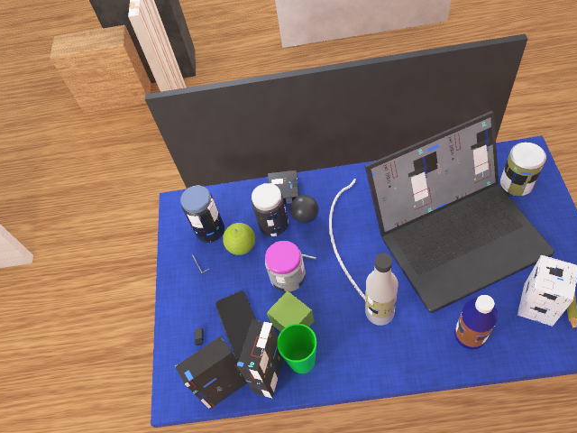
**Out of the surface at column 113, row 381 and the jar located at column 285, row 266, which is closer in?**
The jar located at column 285, row 266

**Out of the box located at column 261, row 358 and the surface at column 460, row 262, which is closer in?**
The box located at column 261, row 358

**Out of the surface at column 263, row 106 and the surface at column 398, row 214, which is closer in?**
The surface at column 398, row 214

